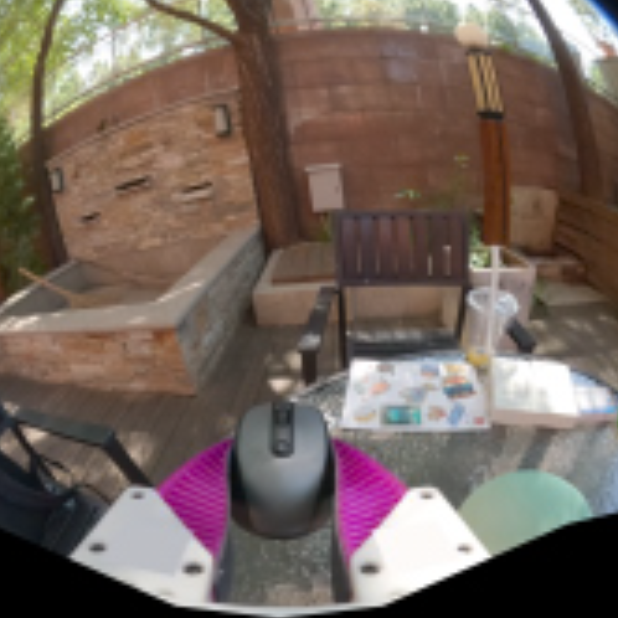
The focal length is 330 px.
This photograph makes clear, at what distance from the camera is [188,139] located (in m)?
2.709

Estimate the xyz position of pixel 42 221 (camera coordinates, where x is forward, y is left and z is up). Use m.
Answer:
(3.000, 3.358, 1.188)

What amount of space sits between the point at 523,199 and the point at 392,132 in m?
1.532

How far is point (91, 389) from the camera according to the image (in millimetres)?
1704

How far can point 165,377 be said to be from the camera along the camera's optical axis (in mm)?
1572

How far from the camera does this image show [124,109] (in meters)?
2.738

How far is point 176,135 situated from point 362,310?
95.54 inches

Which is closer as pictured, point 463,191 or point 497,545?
point 497,545

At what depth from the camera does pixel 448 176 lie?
2902 millimetres

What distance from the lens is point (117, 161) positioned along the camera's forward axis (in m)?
2.814

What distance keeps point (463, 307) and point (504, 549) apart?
3.267 ft

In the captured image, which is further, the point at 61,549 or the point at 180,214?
the point at 180,214

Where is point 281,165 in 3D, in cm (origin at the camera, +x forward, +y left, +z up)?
(284.4, 23.8, 134.7)

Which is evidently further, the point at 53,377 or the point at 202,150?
the point at 202,150

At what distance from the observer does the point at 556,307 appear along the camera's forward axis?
203.6 cm

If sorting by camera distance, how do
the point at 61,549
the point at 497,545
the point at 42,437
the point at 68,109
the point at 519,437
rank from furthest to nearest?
the point at 68,109, the point at 42,437, the point at 61,549, the point at 519,437, the point at 497,545

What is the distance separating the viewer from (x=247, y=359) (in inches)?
74.40

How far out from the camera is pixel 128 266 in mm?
3338

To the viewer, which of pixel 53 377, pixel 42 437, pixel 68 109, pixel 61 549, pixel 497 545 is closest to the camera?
pixel 497 545

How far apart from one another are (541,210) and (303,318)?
9.488ft

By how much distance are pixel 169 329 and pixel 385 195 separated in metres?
2.492

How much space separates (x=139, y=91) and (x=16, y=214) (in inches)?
80.81

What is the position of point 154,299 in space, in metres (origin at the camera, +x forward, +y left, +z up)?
(2.880, 1.472, 0.102)
